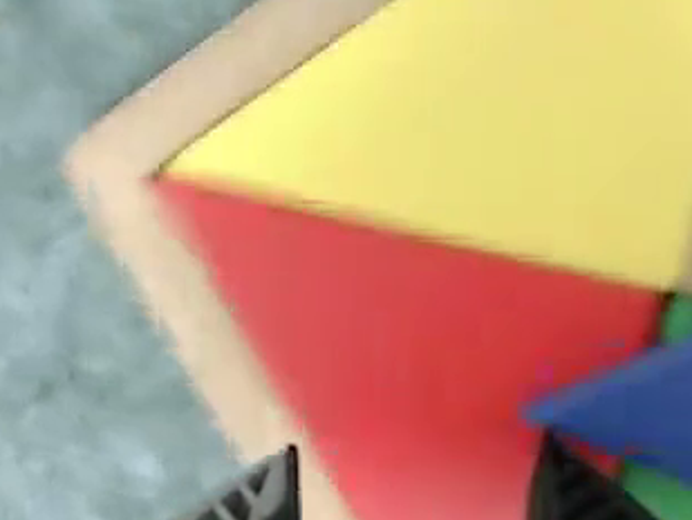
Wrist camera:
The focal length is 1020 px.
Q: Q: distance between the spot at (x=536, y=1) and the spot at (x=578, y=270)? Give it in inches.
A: 1.3 inches
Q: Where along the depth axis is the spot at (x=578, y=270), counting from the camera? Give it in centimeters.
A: 12.8 centimeters
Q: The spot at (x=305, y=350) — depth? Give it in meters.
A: 0.135 meters
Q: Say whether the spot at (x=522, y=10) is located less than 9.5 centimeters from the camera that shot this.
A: No
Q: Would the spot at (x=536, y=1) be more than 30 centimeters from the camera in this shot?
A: No
